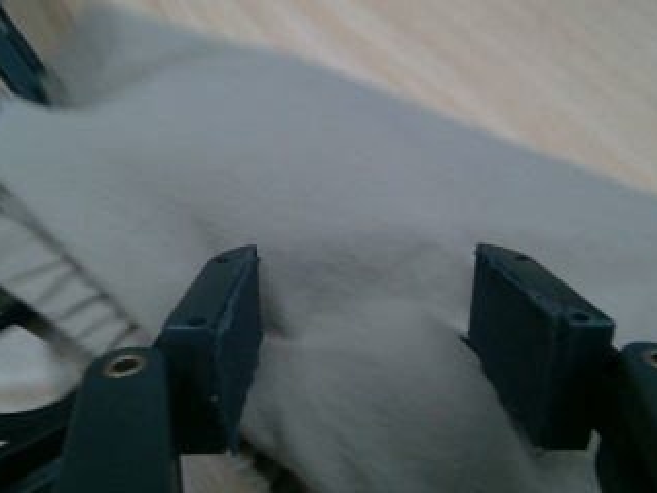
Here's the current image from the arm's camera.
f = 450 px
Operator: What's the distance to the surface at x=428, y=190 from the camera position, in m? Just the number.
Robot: 0.185
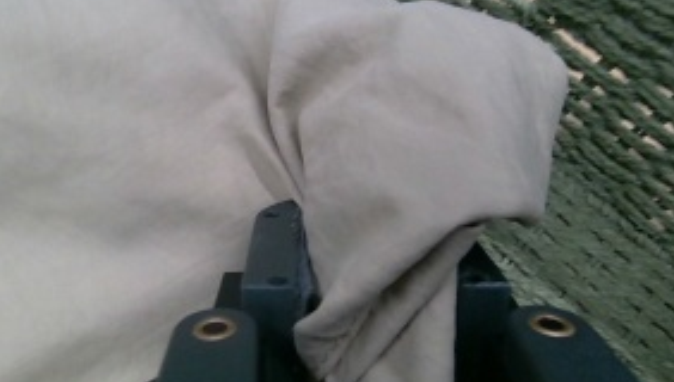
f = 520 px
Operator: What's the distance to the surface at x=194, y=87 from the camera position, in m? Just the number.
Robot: 0.156
